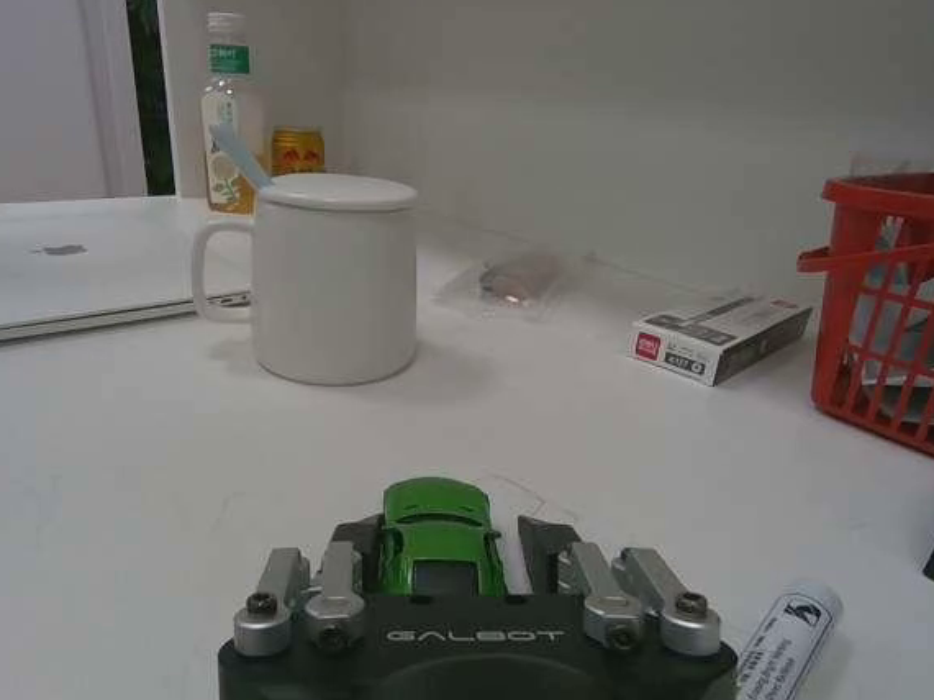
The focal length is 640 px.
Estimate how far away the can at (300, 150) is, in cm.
75.3
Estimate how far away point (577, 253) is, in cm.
60.8
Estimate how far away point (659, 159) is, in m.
0.547
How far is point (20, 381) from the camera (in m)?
0.322
